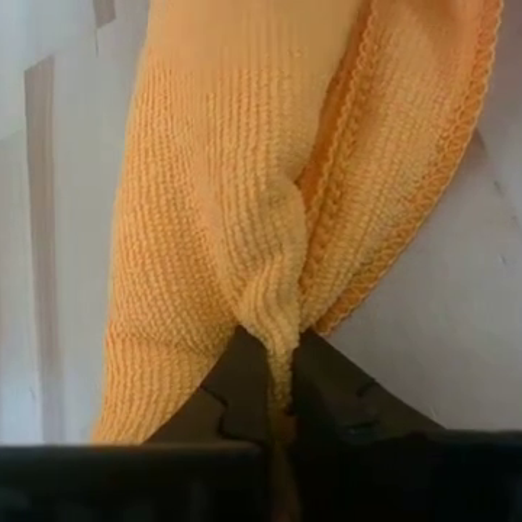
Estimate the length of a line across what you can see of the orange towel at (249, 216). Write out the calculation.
Physical size: about 6.7 cm
Endpoints: (117, 205), (416, 231)
Apparent size = sqrt((416 - 117)^2 + (231 - 205)^2) = 300 px
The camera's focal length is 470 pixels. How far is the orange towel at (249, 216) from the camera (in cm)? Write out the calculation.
Depth = focal length * physical size / apparent size = 470 * 6.7 / 300 = 10.5 cm
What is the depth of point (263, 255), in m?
0.100
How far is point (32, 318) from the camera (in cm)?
13.3
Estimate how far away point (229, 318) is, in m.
0.104
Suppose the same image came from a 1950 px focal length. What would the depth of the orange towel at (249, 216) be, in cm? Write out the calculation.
Depth = focal length * physical size / apparent size = 1950 * 6.7 / 300 = 43.5 cm
